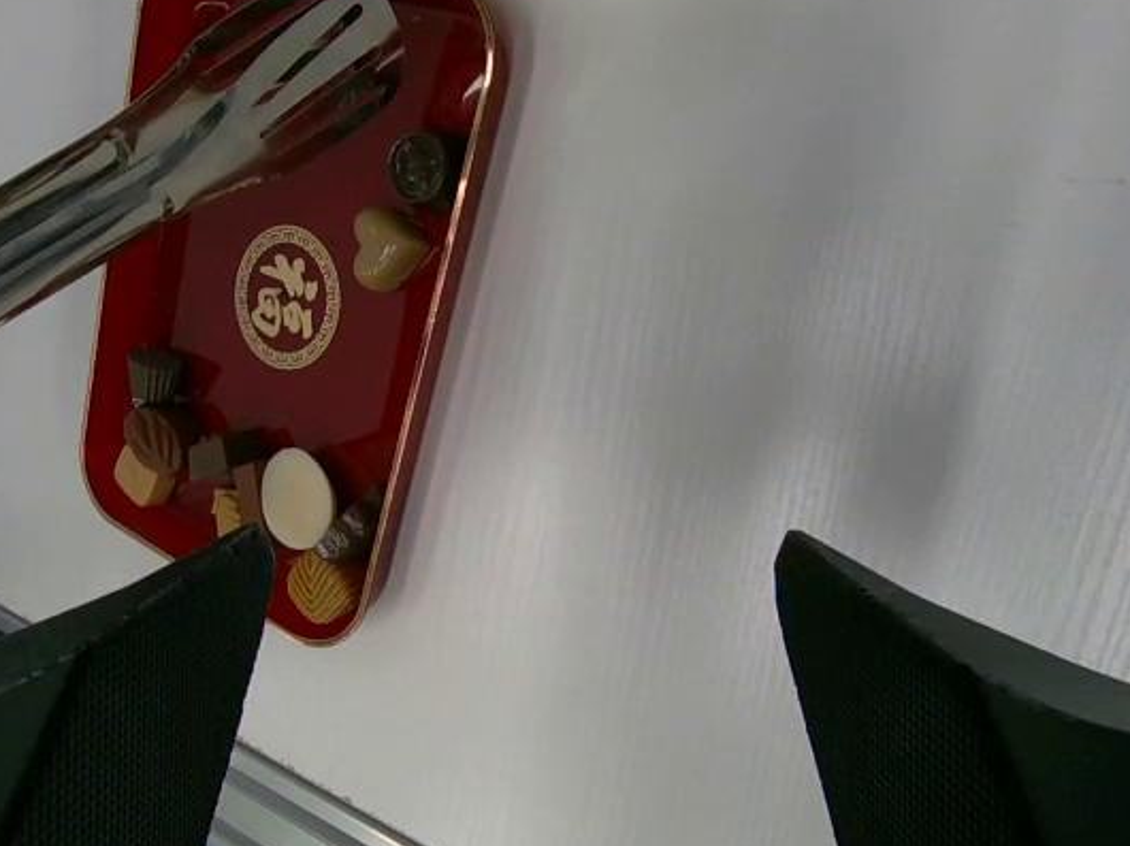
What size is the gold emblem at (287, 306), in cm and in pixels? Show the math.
True size ≈ 5.5 cm
Opposite edges: (287, 226), (287, 369)
Apparent size = 369 - 226 = 143 px
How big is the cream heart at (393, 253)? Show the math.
True size ≈ 2.7 cm
Opposite edges: (393, 209), (393, 288)
Apparent size = 288 - 209 = 79 px
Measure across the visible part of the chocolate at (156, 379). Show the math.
True size ≈ 2.3 cm
Opposite edges: (156, 350), (156, 403)
Apparent size = 403 - 350 = 53 px
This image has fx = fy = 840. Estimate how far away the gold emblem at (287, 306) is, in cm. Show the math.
Depth = focal length * true size / apparent size = 840 * 5.5 / 143 = 32.3 cm
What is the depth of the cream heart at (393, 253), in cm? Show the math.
Depth = focal length * true size / apparent size = 840 * 2.7 / 79 = 28.7 cm
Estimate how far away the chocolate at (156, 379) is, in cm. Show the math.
Depth = focal length * true size / apparent size = 840 * 2.3 / 53 = 36.5 cm
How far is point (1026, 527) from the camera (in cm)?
21.4
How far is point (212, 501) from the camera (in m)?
0.352
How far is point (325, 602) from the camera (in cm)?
31.0
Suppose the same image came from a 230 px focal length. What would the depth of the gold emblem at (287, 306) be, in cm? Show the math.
Depth = focal length * true size / apparent size = 230 * 5.5 / 143 = 8.8 cm
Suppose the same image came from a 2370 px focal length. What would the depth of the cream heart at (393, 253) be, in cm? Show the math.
Depth = focal length * true size / apparent size = 2370 * 2.7 / 79 = 81.0 cm
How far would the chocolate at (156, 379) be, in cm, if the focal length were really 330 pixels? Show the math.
Depth = focal length * true size / apparent size = 330 * 2.3 / 53 = 14.3 cm
